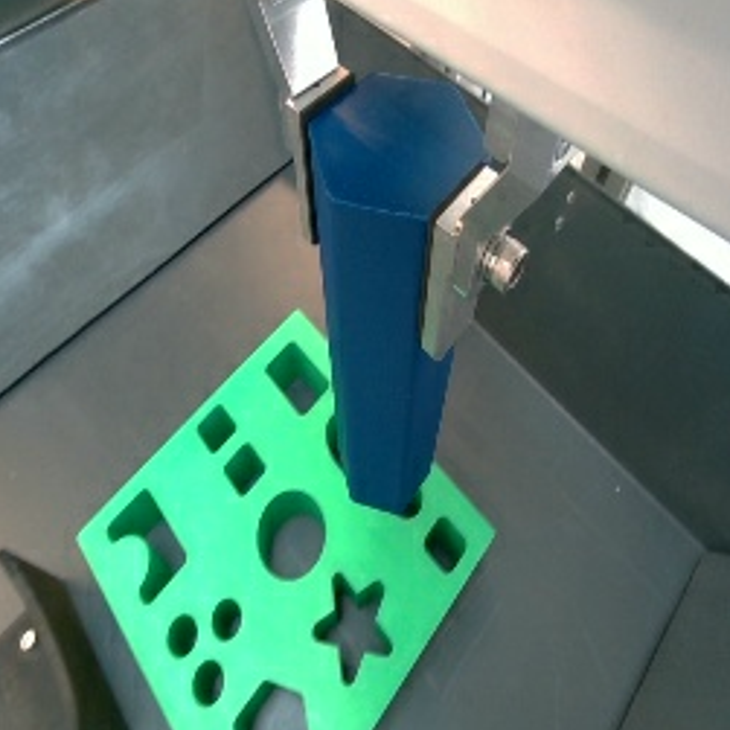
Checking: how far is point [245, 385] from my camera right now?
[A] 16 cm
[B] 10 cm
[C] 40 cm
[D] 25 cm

C

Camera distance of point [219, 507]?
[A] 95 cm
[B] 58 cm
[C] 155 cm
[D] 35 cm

D

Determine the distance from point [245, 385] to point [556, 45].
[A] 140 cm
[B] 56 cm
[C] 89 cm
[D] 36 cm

D

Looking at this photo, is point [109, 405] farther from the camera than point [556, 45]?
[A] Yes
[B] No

A

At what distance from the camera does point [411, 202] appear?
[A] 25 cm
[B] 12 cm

B

